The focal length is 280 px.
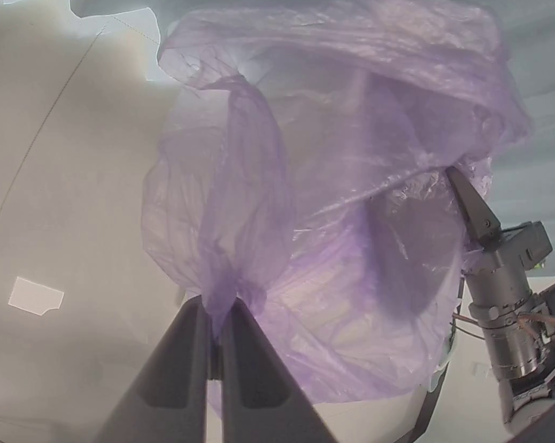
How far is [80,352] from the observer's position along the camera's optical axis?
0.389 metres

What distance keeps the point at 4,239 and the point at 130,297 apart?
0.777 feet

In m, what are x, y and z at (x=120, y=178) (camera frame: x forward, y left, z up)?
(0.423, 0.269, 0.067)

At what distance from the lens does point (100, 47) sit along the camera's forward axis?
0.366 metres

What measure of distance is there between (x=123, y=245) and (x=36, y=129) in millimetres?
249

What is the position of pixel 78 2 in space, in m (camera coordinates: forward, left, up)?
(0.266, 0.300, 0.336)

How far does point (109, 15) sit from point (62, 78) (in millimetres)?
168

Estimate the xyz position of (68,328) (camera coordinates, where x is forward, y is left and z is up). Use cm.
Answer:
(37.4, 32.9, -19.9)

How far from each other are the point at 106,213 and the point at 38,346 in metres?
0.258

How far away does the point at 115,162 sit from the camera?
413 mm

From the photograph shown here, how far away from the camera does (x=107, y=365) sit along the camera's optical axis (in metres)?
0.424

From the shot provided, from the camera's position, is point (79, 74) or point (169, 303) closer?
point (79, 74)

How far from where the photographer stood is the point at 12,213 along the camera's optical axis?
0.303 m

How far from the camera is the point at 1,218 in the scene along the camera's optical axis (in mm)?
291

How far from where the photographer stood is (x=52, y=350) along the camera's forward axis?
355mm

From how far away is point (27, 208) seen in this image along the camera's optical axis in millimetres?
319

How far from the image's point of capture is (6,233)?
299mm

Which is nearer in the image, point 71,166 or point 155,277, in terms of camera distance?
point 71,166

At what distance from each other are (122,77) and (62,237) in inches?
12.12

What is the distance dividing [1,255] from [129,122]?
31.7 cm
